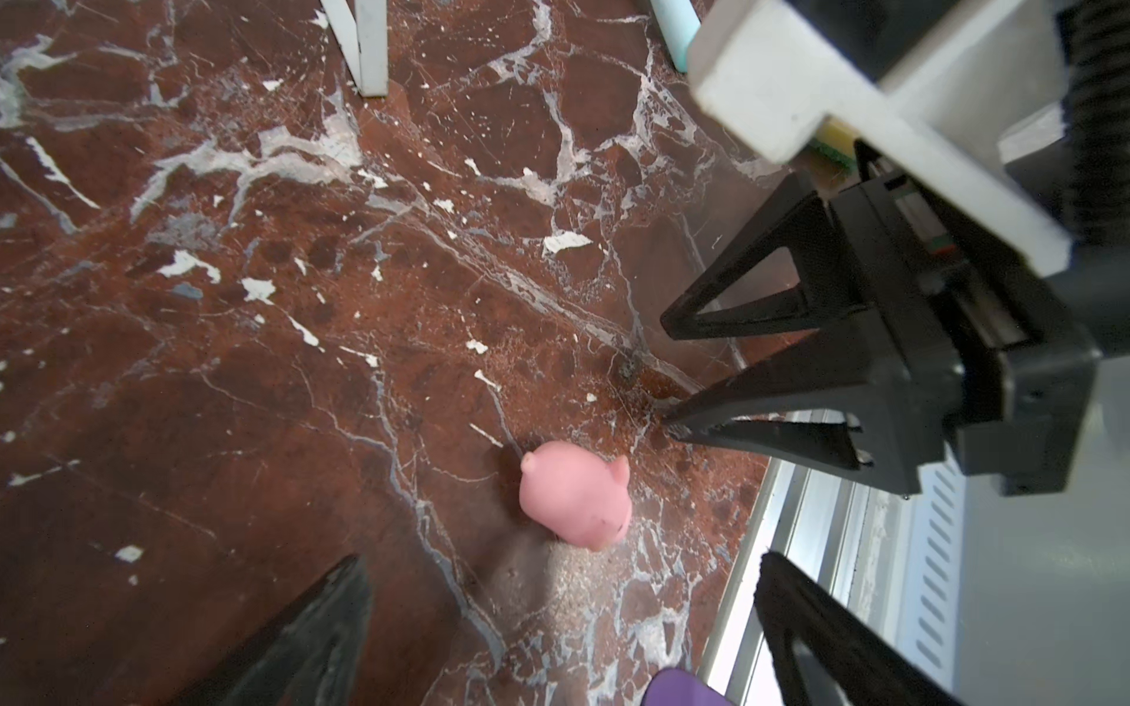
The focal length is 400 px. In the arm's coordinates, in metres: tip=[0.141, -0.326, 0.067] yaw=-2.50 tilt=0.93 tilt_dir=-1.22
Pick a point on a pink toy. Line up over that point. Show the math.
Pink toy: pixel (574, 489)
Spot straight below the gripper: (499, 565)
Error right in the picture ≈ 0.020 m
Error up in the picture ≈ 0.023 m
Picture right, in the arm's axes = (cos(yaw), sin(yaw)) = (cos(-2.50), sin(-2.50)) = (-0.801, -0.598)
Picture up, in the arm's axes = (-sin(yaw), cos(yaw)) = (0.598, -0.801)
Move = error right · picture right + error up · picture up = 0.020 · (-0.801, -0.598) + 0.023 · (0.598, -0.801) = (-0.002, -0.030) m
New position = tip + move = (0.141, -0.326) + (-0.002, -0.030) = (0.139, -0.356) m
Distance to move = √((-0.002)² + (-0.030)²) = 0.030 m
Lined up to begin with (within 0.02 m)? 0.030 ≥ 0.02, so no
